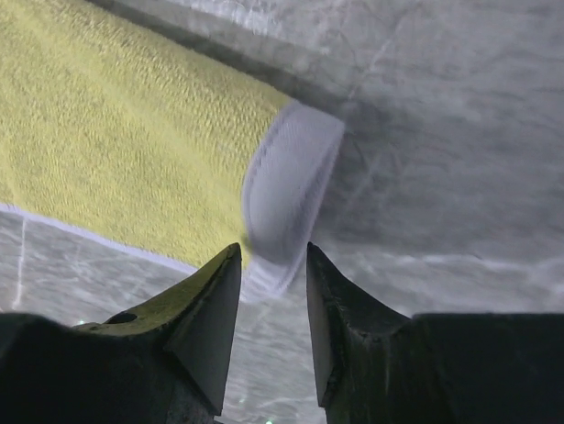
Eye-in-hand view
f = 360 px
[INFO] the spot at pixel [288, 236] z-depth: 5 inches.
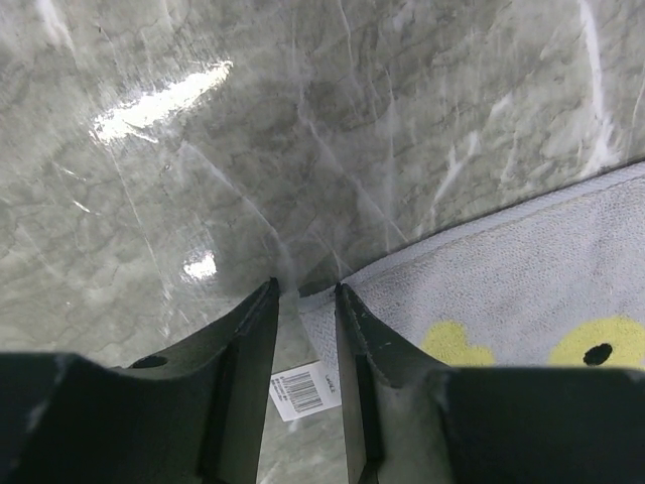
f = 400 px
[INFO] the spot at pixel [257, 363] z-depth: 4 inches.
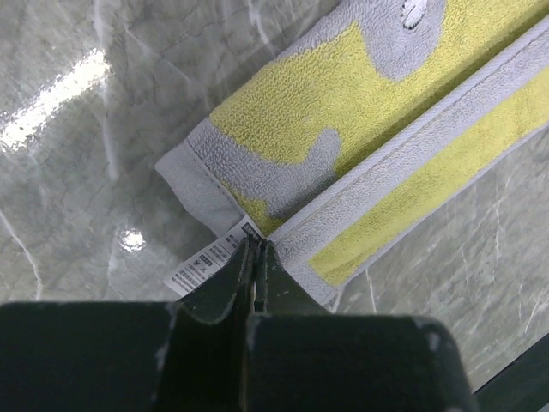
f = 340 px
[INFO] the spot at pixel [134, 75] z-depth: 5 inches.
